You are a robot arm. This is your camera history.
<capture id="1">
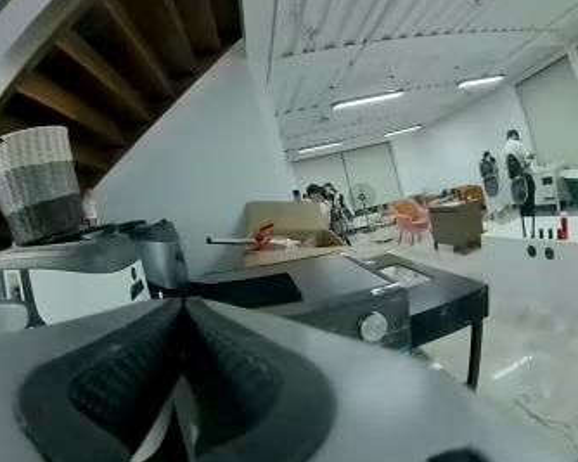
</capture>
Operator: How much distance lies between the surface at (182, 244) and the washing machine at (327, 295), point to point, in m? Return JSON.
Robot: {"value_m": 1.57}
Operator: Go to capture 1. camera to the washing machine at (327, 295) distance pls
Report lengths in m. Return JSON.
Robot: {"value_m": 0.70}
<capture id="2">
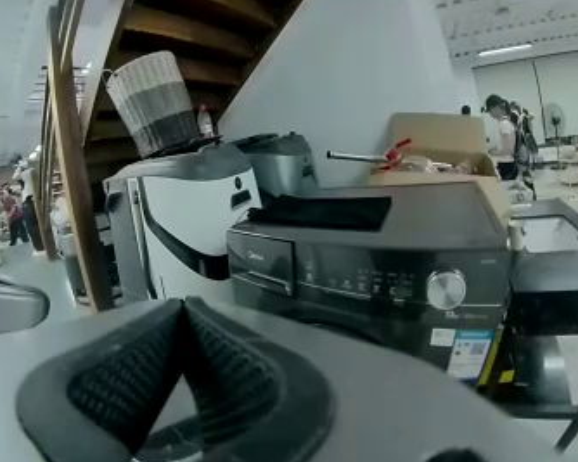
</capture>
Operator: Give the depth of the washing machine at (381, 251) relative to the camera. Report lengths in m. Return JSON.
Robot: {"value_m": 0.49}
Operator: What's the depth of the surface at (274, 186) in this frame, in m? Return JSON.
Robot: {"value_m": 1.58}
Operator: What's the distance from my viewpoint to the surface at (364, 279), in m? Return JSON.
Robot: {"value_m": 0.52}
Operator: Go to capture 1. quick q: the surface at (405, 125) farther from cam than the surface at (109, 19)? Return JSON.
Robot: {"value": true}
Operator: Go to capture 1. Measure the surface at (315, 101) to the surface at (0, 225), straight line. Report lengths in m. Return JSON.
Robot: {"value_m": 4.54}
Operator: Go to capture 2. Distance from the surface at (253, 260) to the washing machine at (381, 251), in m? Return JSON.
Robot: {"value_m": 0.30}
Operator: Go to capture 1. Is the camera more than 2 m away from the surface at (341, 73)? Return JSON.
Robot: {"value": true}
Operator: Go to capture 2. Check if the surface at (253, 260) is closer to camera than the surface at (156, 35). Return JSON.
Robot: {"value": true}
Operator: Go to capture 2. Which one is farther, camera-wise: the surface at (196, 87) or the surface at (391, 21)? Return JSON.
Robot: {"value": "surface at (196, 87)"}
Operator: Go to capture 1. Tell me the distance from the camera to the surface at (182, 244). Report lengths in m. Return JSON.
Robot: {"value_m": 1.97}
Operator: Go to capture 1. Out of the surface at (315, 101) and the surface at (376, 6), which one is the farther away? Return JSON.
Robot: {"value": "surface at (315, 101)"}
